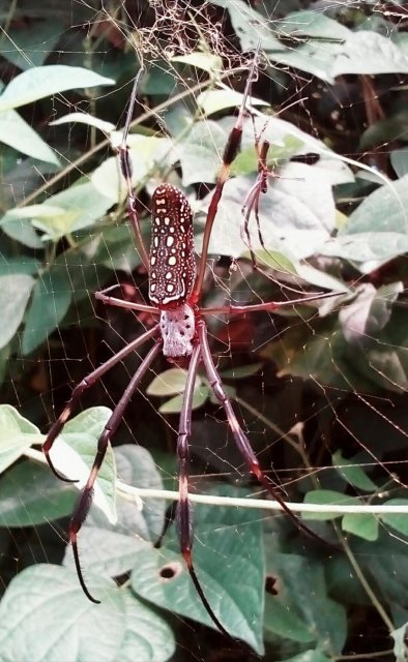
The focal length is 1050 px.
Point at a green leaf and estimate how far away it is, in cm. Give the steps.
Location: (212, 571)
Edges: (136, 565), (264, 577)
Size in pixels = sqrt((264 - 136)^2 + (577 - 565)^2) = 129 px
Real size: about 2.6 cm
Depth = focal length * real size / size in pixels = 1050 * 2.6 / 129 = 21.2 cm
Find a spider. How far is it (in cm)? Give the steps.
Location: (175, 335)
Edges: (96, 600), (254, 58)
Size in pixels = sqrt((254 - 96)^2 + (600 - 58)^2) = 565 px
Real size: about 10.8 cm
Depth = focal length * real size / size in pixels = 1050 * 10.8 / 565 = 20.1 cm
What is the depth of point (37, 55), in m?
0.25
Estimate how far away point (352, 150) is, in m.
0.22
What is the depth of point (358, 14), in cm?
21.7
